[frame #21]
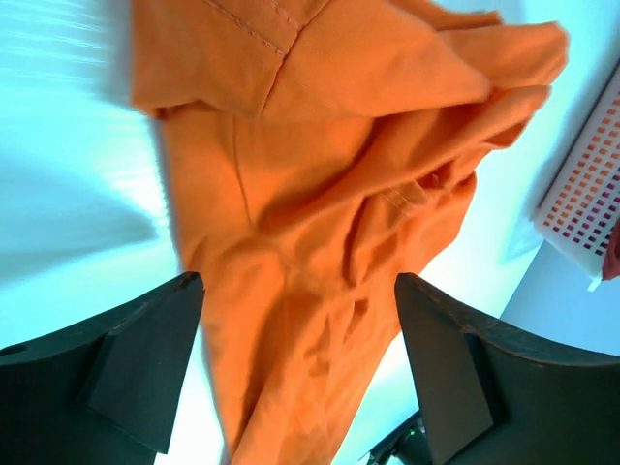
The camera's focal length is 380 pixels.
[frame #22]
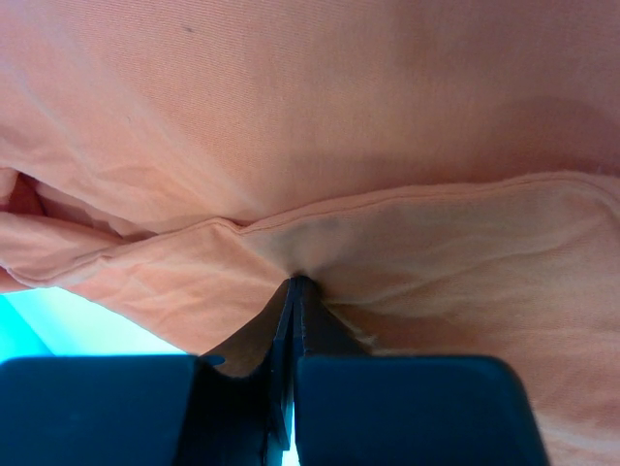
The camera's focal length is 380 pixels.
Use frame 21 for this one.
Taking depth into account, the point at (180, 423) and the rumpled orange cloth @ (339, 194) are 6.6 in apart.
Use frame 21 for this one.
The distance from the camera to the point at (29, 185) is 4.4 in.
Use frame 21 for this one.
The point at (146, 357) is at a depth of 3.9 in.
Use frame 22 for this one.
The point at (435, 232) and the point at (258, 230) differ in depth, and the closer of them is the point at (435, 232).
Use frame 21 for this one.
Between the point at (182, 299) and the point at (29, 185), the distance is 2.2 in.
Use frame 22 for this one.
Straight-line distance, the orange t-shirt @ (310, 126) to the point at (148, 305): 6.1 in.
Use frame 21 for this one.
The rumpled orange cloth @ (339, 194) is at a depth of 6.8 in.
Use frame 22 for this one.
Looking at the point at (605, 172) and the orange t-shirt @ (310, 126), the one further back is the orange t-shirt @ (310, 126).
